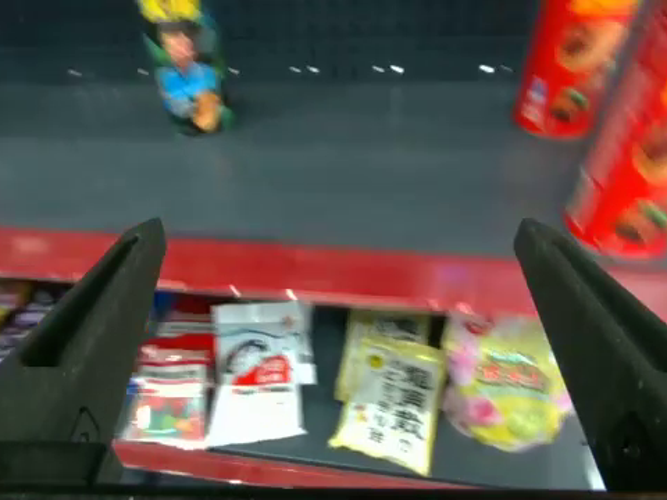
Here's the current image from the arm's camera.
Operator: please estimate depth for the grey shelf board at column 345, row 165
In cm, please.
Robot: 40.1
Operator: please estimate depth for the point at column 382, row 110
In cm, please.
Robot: 47.9
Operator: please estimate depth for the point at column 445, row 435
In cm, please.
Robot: 64.6
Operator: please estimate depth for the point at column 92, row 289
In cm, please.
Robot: 9.2
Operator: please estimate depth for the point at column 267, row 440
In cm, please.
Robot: 63.7
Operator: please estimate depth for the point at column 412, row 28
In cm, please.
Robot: 49.8
